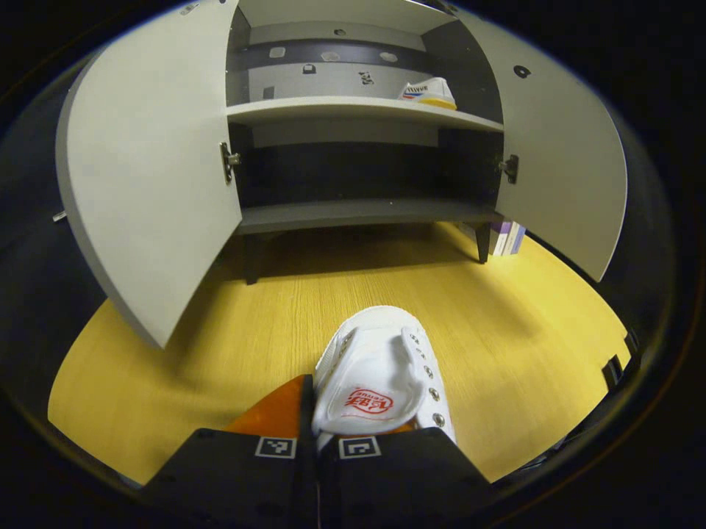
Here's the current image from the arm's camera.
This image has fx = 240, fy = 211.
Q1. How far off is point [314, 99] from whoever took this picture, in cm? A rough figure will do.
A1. 23 cm

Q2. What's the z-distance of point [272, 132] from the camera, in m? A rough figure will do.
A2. 0.46 m

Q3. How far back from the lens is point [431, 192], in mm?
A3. 478 mm

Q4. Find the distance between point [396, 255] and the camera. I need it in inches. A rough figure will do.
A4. 19 in

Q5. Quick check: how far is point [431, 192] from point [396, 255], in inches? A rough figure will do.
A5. 7 in

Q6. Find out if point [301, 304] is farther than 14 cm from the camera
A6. Yes

